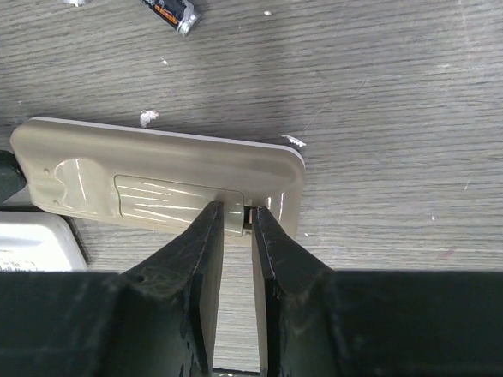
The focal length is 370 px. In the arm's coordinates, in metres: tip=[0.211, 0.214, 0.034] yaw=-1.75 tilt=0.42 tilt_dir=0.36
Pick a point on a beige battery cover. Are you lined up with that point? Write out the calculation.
Beige battery cover: pixel (136, 177)
Where the gripper would land: (237, 210)
Offset right in the image ≈ -0.044 m
Offset up in the image ≈ 0.009 m
Image right, in the arm's axes = (cos(yaw), sin(yaw)) = (cos(-1.75), sin(-1.75)) = (-0.178, -0.984)
Image up, in the arm's axes = (-sin(yaw), cos(yaw)) = (0.984, -0.178)
Move = offset right × image right + offset up × image up = -0.044 × (-0.178, -0.984) + 0.009 × (0.984, -0.178) = (0.017, 0.042) m
Target = tip + move = (0.211, 0.214) + (0.017, 0.042) = (0.228, 0.256) m
Distance to move = √(0.017² + 0.042²) = 0.045 m
Lined up (within 0.02 m)? 0.045 ≥ 0.02, so no
